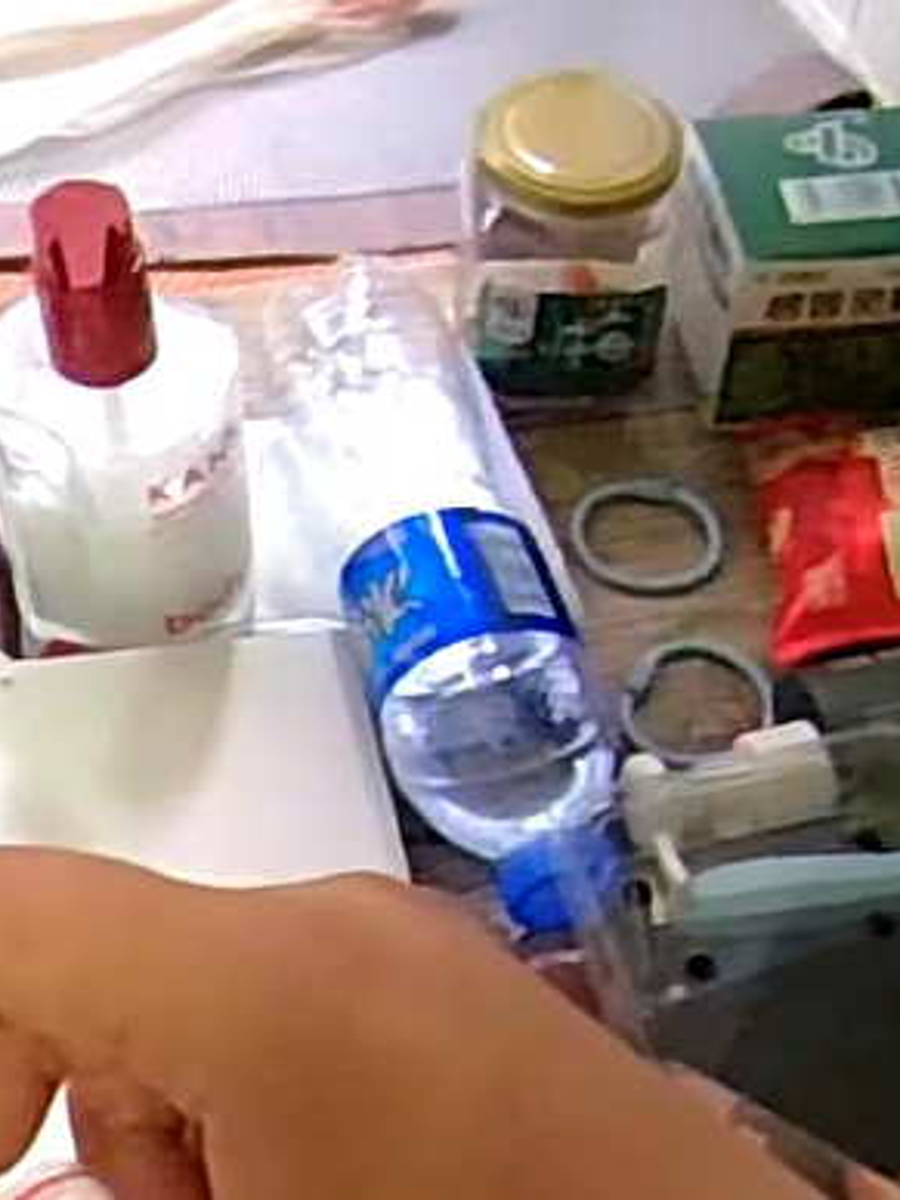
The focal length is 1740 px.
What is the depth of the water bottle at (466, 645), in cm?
51.7
